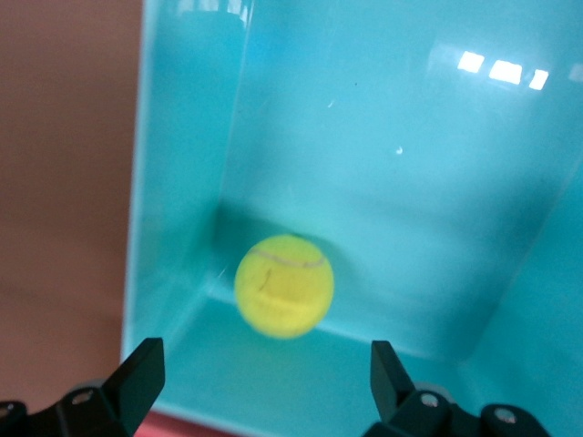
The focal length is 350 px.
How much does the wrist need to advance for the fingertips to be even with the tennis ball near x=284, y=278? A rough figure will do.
That'd be 0.08 metres.
